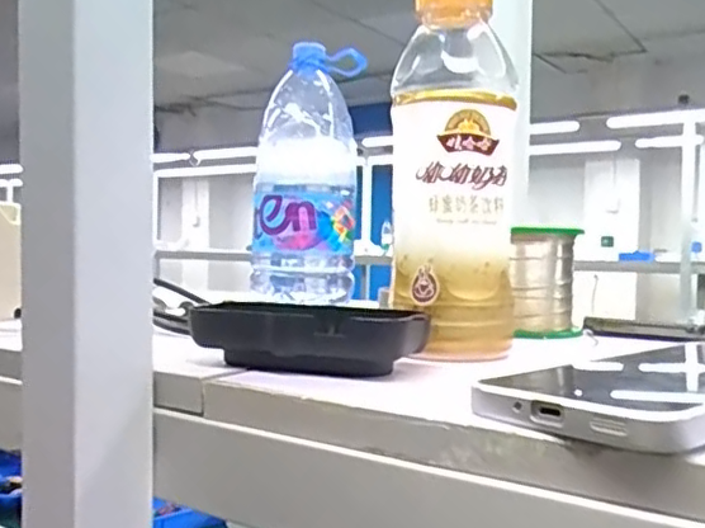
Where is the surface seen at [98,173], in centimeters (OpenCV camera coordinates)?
(-10.4, -3.7, 29.9)

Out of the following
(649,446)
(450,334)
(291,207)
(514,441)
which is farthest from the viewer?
(291,207)

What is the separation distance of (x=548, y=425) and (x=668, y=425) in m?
0.04

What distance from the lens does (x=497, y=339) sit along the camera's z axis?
37.5cm

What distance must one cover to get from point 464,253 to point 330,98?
371mm

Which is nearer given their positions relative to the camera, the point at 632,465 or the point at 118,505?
the point at 632,465

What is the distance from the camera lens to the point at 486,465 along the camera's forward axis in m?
0.24

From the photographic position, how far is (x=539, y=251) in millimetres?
473

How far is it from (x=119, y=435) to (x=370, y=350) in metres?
0.11

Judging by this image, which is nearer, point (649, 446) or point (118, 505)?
point (649, 446)

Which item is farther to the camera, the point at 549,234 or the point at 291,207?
the point at 291,207

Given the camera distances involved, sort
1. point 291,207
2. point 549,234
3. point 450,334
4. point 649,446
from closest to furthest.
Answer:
point 649,446, point 450,334, point 549,234, point 291,207

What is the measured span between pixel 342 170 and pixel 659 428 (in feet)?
1.83

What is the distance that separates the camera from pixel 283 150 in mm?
692

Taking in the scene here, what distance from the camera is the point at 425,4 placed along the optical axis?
1.260 feet

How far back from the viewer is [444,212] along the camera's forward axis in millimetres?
361

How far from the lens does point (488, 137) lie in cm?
36.2

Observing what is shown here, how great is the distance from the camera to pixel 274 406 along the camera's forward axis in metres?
0.29

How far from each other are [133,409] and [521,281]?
0.872ft

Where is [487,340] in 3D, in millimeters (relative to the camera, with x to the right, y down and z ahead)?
(68, 39, 371)

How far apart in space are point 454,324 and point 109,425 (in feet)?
0.54

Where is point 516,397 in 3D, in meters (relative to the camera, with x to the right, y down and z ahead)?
(0.053, 0.043, 0.238)

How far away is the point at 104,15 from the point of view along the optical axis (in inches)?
11.52
